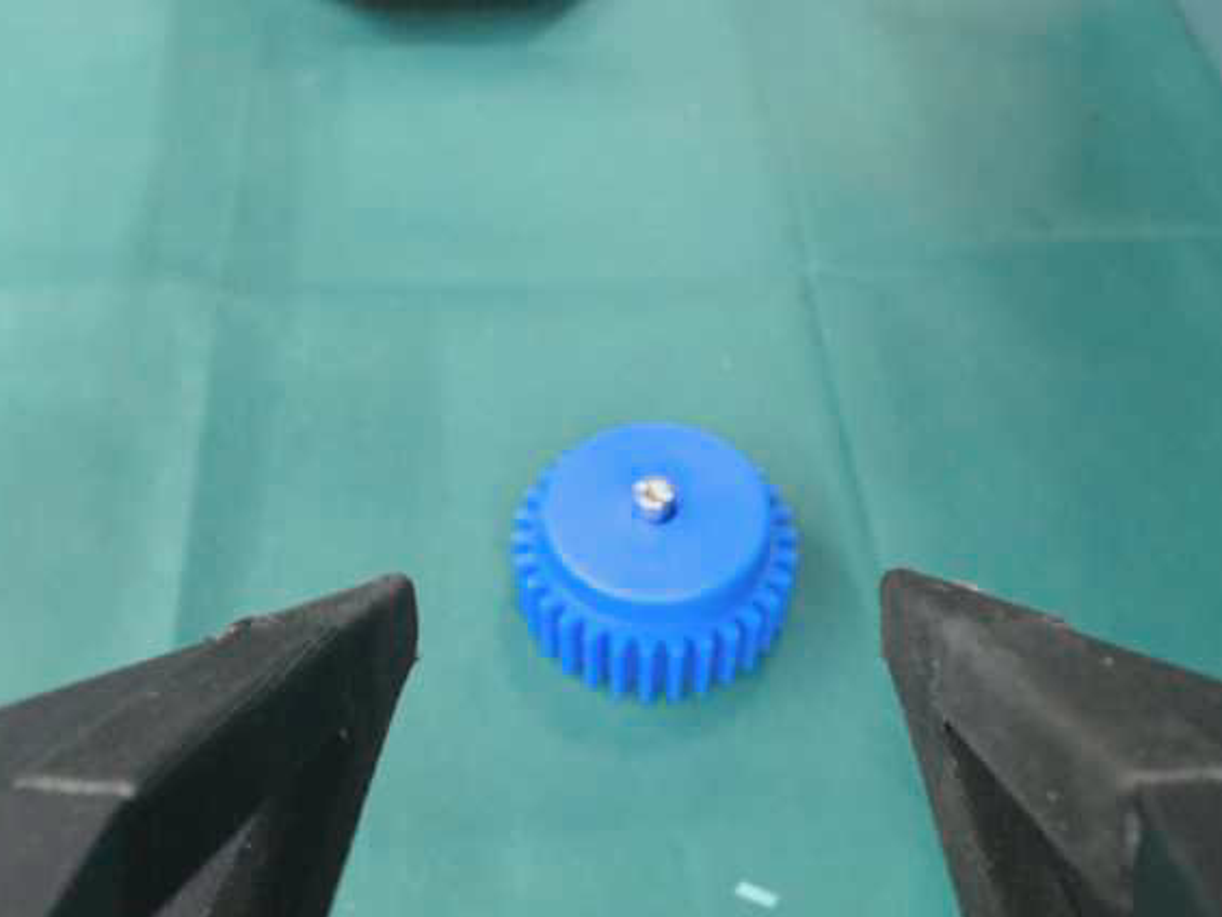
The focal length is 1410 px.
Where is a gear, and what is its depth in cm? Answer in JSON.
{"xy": [656, 554], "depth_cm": 42.1}
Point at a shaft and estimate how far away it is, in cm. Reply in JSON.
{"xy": [652, 500], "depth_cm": 42.9}
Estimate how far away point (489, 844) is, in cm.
40.5
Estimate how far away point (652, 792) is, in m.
0.417
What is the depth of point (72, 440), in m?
0.486
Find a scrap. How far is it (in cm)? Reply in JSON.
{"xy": [755, 892], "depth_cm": 40.0}
